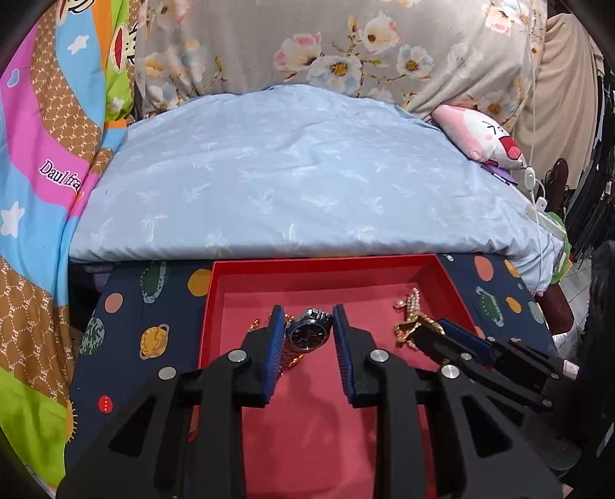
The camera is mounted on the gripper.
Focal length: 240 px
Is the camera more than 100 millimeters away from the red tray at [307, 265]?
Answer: yep
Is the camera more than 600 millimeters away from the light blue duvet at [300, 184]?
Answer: nope
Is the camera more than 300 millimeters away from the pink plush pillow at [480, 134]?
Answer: yep
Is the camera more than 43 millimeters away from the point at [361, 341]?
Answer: yep
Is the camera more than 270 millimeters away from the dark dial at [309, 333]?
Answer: nope
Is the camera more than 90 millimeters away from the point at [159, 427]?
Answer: nope
